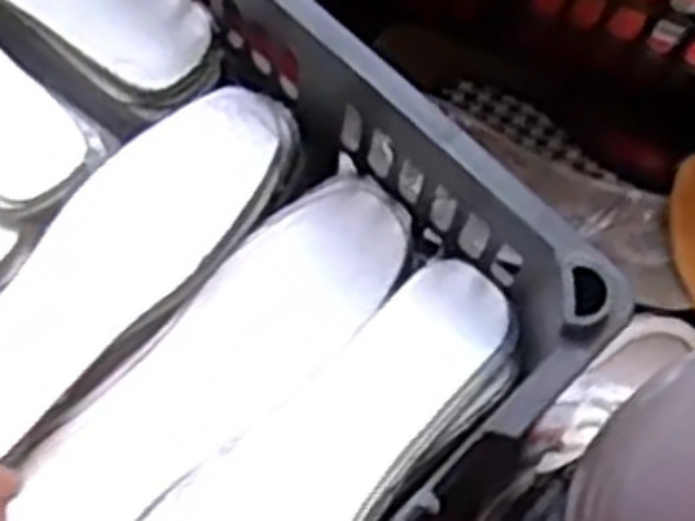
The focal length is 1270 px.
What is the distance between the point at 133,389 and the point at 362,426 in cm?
10.9

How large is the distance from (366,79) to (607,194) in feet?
0.923

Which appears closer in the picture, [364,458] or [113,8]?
[364,458]

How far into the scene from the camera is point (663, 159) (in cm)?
81.4

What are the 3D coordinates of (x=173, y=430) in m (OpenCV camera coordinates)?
(-0.082, 0.079, 0.591)

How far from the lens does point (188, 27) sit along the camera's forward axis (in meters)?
0.627

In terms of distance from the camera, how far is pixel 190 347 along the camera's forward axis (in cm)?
59.7

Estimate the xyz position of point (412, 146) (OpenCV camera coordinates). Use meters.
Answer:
(0.029, -0.051, 0.565)

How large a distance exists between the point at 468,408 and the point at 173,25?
0.238 m

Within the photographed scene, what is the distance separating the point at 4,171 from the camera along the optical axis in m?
0.606

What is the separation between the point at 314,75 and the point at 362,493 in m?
0.191

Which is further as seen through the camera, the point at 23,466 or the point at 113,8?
the point at 113,8

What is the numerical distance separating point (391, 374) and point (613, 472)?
10.7 centimetres

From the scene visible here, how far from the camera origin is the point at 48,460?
57.1cm

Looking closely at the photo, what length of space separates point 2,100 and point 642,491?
0.354 metres

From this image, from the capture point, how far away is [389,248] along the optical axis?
60.5 centimetres

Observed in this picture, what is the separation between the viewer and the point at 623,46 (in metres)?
0.780

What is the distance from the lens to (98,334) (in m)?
0.586

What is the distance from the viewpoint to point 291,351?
604 mm

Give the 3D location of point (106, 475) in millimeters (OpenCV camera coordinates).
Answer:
(-111, 99, 579)
